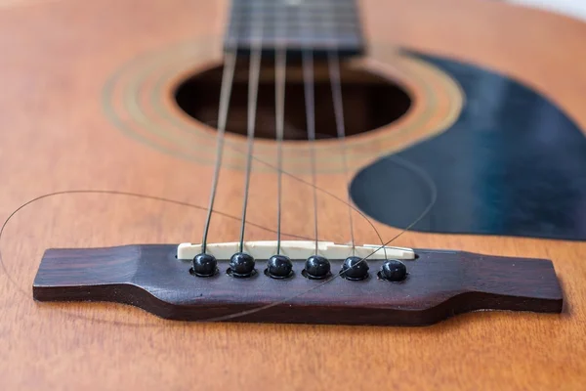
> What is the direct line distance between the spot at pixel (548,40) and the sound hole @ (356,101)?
approx. 8.8 cm
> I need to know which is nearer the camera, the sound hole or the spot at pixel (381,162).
the spot at pixel (381,162)
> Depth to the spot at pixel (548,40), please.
approx. 50.1 cm
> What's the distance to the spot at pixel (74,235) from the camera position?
approx. 34.7 cm
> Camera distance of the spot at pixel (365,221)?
approx. 35.8 cm
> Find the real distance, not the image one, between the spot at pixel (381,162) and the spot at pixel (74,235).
approx. 10.9 cm
